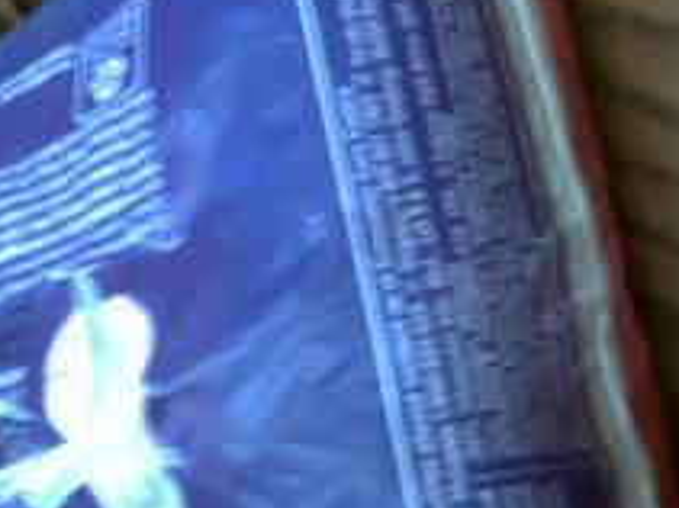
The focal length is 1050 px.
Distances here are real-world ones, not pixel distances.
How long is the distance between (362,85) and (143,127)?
0.91 inches

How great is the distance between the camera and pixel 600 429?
82 mm

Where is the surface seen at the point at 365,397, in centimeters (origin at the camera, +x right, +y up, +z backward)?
(0.2, -1.1, -7.7)

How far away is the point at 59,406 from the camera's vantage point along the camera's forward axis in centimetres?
9.6

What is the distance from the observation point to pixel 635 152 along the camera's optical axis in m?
0.129

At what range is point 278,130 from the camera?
86 millimetres

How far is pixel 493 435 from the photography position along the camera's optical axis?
0.077 metres

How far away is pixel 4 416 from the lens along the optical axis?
0.100 metres

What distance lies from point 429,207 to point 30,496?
4.6 centimetres

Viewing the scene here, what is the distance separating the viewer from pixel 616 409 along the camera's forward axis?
0.085 m

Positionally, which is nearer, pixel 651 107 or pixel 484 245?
pixel 484 245

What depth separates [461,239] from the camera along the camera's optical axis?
0.266 ft

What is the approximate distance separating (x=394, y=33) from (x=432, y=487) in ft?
0.120

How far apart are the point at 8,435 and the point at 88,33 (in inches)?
1.61

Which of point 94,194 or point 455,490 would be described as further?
point 94,194

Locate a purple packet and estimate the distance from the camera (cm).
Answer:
(226, 284), 8.5 cm

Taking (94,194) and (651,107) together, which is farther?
(651,107)

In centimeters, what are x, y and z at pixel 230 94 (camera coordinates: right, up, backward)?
(-0.9, 1.4, -8.9)
